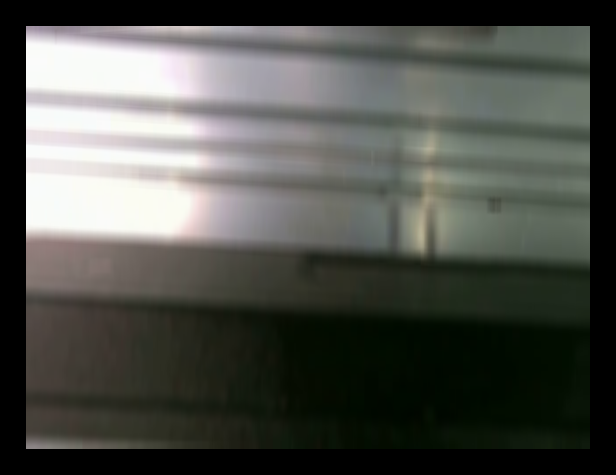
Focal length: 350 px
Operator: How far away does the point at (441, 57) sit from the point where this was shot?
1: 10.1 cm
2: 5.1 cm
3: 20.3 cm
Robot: 3: 20.3 cm
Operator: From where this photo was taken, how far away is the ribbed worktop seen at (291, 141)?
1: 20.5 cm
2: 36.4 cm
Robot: 1: 20.5 cm
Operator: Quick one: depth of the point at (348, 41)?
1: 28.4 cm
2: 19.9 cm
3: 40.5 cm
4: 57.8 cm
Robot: 2: 19.9 cm
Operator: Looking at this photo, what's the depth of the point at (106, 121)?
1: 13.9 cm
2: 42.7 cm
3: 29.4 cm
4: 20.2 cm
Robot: 4: 20.2 cm
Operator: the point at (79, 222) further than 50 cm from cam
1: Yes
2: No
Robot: 2: No
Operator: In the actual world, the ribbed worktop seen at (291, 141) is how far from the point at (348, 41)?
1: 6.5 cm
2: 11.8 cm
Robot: 1: 6.5 cm
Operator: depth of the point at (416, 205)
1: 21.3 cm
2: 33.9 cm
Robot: 1: 21.3 cm
